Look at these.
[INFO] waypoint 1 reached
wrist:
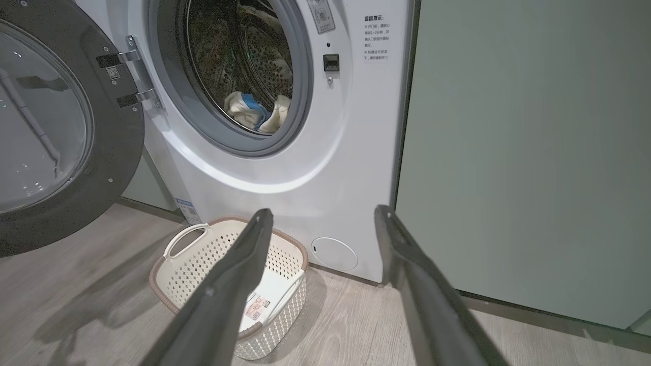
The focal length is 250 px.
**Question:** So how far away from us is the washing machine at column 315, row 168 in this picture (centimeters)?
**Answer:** 45 cm

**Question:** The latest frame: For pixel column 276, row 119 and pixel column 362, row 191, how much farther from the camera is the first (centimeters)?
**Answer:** 10 cm

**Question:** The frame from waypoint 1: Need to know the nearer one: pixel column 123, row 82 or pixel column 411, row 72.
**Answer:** pixel column 411, row 72

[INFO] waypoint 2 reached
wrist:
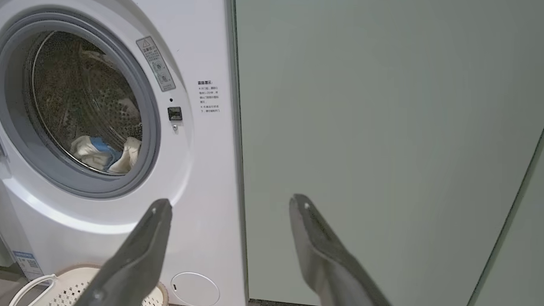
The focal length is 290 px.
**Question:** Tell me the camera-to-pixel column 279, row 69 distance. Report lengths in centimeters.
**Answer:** 40 cm

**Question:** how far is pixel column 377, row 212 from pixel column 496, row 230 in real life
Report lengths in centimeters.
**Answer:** 19 cm

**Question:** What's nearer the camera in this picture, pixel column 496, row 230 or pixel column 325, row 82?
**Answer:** pixel column 325, row 82

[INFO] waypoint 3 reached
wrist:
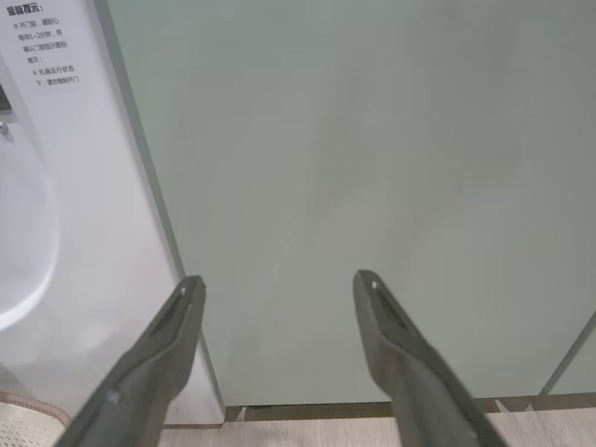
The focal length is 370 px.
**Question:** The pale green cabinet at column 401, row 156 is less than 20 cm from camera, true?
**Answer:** no

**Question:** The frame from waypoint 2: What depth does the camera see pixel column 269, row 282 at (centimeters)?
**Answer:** 56 cm

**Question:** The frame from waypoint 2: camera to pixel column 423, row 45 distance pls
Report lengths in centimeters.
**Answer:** 39 cm

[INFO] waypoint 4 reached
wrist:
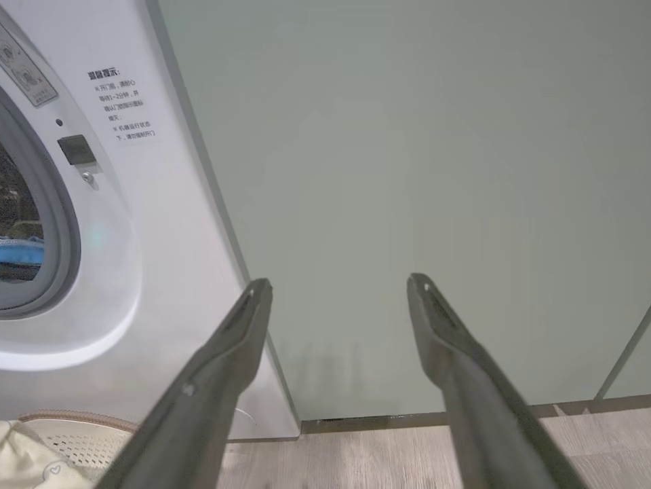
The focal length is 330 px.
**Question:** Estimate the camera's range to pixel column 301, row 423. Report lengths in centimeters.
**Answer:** 53 cm

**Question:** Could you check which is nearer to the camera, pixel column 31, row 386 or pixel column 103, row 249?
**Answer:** pixel column 103, row 249

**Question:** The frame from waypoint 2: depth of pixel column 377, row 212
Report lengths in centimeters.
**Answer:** 49 cm

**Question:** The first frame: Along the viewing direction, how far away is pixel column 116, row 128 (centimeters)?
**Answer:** 45 cm

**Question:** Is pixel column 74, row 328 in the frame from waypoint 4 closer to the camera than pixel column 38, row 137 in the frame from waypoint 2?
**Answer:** yes

